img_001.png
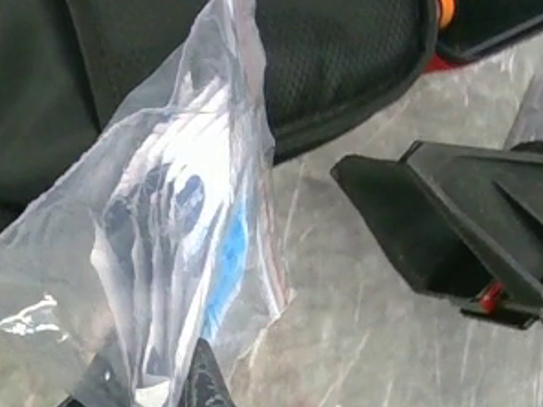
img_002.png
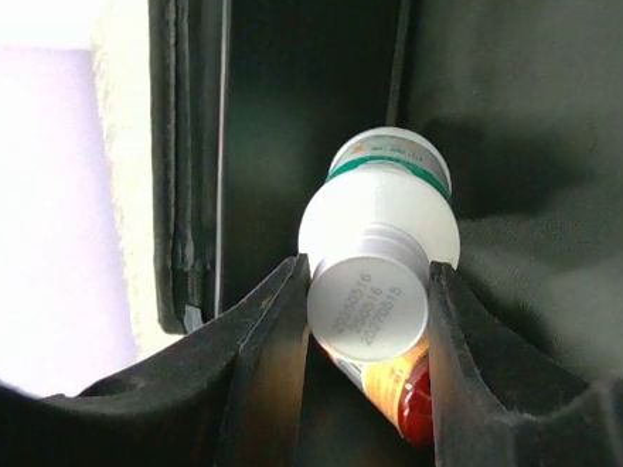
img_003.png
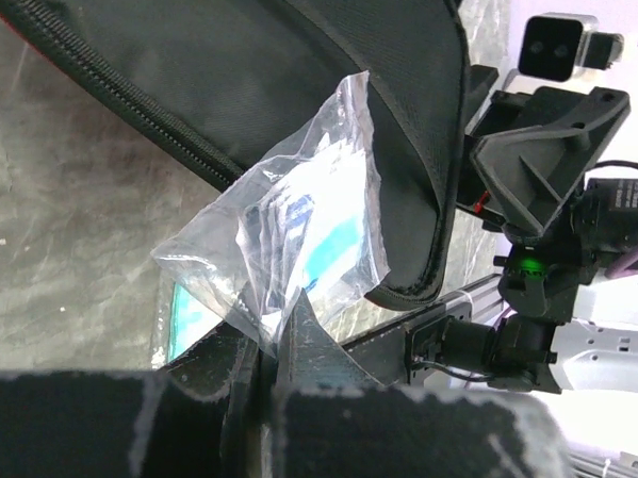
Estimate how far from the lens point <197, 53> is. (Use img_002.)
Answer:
21 cm
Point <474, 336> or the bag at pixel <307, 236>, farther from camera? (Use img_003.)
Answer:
point <474, 336>
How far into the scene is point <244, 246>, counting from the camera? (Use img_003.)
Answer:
12 cm
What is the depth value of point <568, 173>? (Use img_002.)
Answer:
18 cm
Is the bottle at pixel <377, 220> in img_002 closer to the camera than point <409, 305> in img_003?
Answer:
yes
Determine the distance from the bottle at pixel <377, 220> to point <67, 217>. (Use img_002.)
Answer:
72 cm
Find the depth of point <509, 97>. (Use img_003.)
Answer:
34 cm
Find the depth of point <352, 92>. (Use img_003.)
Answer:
17 cm
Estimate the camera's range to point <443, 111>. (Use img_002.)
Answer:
23 cm
